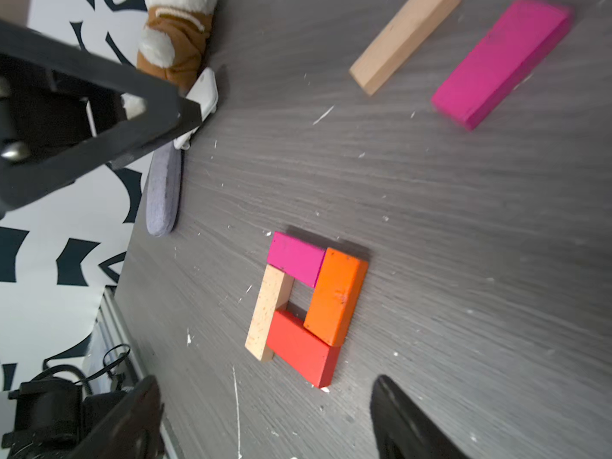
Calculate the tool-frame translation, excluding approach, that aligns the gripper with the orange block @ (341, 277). Move the gripper 0.049 m right and 0.036 m down.
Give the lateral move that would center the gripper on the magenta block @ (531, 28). Maybe 0.132 m right.
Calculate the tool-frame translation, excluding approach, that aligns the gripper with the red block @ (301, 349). In the gripper's frame, pointing the fingers straight at the red block @ (301, 349) calls for a shift of 0.022 m right and 0.091 m down.
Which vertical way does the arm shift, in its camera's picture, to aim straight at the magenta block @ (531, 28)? It's up.
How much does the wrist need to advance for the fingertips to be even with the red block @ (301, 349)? Still 0.095 m.
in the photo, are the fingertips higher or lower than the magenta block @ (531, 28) The fingertips are lower in the photo.
